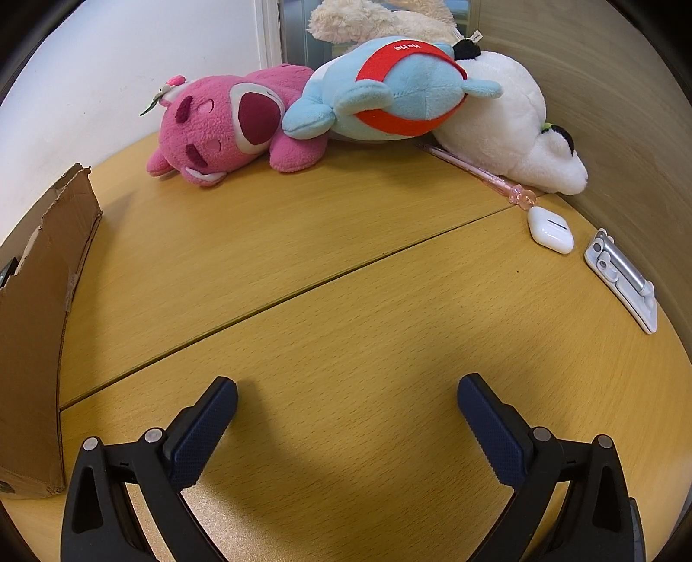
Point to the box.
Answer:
(35, 337)

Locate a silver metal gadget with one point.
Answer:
(623, 281)

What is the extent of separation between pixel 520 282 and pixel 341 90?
166 mm

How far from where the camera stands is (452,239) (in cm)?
15.8

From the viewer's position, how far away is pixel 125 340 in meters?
0.119

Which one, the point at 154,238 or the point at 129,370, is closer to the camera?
the point at 129,370

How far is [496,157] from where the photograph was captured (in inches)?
7.43

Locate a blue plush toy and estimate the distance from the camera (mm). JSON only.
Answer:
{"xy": [389, 95], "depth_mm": 122}

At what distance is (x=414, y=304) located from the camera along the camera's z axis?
13.0cm

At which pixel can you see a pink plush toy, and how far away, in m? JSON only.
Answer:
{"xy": [229, 126], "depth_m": 0.169}

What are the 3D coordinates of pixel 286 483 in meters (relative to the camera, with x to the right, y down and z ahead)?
(-0.023, 0.071, 0.083)

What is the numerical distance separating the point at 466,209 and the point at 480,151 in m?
0.077

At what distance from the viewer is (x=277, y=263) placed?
0.488 ft

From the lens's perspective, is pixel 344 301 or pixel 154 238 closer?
pixel 344 301

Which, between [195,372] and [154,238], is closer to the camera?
[195,372]

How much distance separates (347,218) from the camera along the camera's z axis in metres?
0.172

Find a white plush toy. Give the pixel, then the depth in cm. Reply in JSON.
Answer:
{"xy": [510, 126], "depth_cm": 15.0}

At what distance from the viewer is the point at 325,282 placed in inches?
5.49

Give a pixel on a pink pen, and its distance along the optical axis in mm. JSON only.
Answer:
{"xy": [476, 173], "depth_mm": 205}

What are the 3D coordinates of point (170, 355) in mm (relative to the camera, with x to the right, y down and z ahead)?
(-92, 29, 115)

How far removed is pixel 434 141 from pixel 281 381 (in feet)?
0.903

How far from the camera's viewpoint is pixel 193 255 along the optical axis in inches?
6.21

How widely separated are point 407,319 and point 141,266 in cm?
18.9
